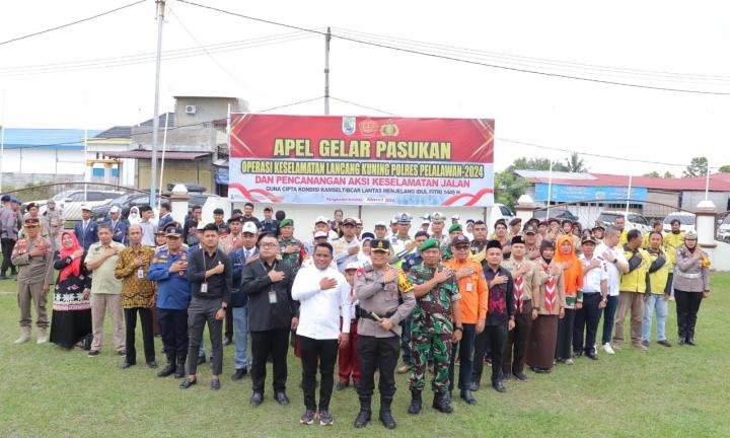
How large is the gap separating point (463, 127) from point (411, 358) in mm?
9147

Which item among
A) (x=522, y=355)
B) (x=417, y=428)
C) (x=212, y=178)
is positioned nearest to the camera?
(x=417, y=428)

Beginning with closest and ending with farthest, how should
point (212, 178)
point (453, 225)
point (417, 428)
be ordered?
point (417, 428) → point (453, 225) → point (212, 178)

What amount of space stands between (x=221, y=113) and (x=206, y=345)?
98.0ft

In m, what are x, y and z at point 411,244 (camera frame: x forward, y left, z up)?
(7.32, -0.59, -0.33)

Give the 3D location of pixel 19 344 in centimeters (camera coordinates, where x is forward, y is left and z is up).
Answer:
(762, 462, -168)

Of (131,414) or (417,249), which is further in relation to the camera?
(417,249)

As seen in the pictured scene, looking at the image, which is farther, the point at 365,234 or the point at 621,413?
the point at 365,234

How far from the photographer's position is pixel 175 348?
6527mm

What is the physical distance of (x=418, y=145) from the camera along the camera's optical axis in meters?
13.8

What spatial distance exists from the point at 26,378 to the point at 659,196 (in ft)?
132

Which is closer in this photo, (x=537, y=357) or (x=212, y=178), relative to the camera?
(x=537, y=357)

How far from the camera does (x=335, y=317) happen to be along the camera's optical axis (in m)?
5.23

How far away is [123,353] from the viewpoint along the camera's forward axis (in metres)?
7.29

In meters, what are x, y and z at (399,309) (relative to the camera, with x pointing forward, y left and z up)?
(5.07, -0.31, -0.81)

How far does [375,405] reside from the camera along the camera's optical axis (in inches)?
228

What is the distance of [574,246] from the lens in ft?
24.5

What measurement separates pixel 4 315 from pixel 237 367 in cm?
508

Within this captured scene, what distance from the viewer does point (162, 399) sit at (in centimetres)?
576

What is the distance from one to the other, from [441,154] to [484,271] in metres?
7.90

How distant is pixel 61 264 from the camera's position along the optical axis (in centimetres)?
730

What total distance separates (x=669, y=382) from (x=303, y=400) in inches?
173

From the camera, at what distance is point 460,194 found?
13844 millimetres
